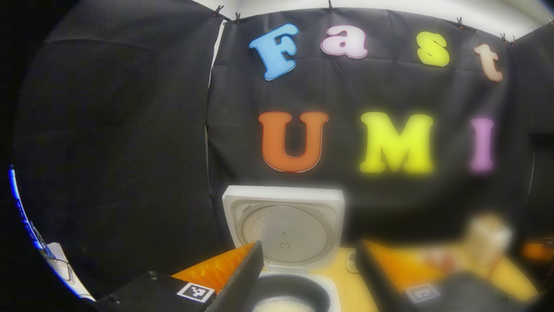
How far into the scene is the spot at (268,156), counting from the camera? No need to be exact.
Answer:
Approximately 882 mm
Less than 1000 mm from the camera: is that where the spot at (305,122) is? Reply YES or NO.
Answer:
YES
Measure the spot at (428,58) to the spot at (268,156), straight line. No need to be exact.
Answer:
Approximately 904 mm
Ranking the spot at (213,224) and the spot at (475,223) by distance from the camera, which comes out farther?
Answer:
The spot at (213,224)
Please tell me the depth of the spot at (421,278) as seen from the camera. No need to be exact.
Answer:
Approximately 66 mm
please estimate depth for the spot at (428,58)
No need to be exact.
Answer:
Approximately 610 mm
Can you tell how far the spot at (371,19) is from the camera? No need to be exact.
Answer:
Approximately 688 mm
